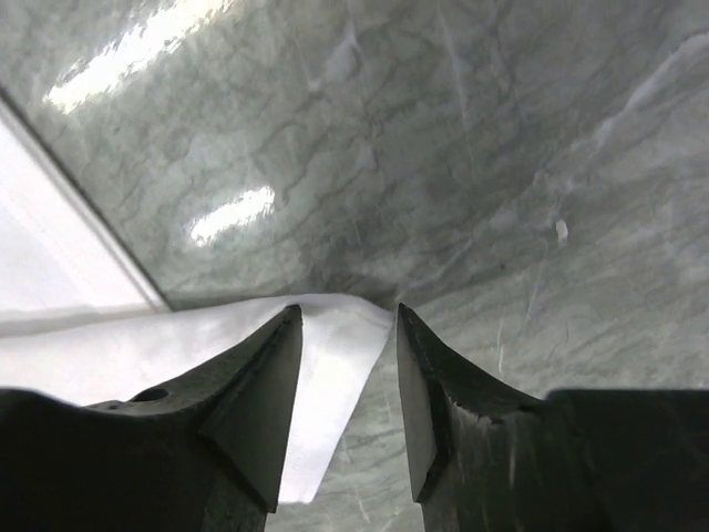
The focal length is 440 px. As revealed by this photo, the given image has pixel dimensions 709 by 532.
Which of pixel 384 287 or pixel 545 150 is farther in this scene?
pixel 384 287

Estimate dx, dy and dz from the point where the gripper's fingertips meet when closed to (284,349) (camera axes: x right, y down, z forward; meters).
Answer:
(-0.016, 0.005, -0.032)

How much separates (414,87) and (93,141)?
3.52 inches

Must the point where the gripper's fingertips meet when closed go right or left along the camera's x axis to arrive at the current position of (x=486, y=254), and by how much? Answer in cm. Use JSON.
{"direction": "right", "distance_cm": 4.6}

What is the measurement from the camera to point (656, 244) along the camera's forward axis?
0.139 metres

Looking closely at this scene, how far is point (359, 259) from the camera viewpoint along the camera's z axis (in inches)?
5.65

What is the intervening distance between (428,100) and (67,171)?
105mm

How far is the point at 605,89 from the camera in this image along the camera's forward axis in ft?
0.363

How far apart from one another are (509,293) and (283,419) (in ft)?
0.284

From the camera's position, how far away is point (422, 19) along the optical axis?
10.2 centimetres

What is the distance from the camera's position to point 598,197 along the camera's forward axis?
129mm

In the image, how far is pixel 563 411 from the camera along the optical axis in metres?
0.033

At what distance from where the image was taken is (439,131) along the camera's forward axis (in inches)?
4.63

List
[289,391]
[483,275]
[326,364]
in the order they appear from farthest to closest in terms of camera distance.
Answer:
[326,364]
[483,275]
[289,391]

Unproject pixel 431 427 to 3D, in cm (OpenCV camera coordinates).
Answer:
(1.1, 2.7, 7.1)

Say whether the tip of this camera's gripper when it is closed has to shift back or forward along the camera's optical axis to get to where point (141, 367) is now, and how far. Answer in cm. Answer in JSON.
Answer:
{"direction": "forward", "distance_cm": 2.8}

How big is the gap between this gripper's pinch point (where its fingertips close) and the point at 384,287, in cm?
1.6

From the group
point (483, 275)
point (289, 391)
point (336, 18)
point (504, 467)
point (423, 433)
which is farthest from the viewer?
point (483, 275)

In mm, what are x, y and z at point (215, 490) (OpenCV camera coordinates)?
(-23, 36, 68)

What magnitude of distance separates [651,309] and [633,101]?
0.265 feet

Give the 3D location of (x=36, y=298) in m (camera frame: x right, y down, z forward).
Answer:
(-0.118, 0.012, 0.155)

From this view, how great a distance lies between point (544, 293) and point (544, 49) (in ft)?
0.263

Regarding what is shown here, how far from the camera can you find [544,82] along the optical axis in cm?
11.0

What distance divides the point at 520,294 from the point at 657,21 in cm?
8.6

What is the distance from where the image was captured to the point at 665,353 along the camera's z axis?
16.9 centimetres

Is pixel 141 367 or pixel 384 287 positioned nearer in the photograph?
pixel 384 287

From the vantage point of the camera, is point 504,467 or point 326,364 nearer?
point 504,467
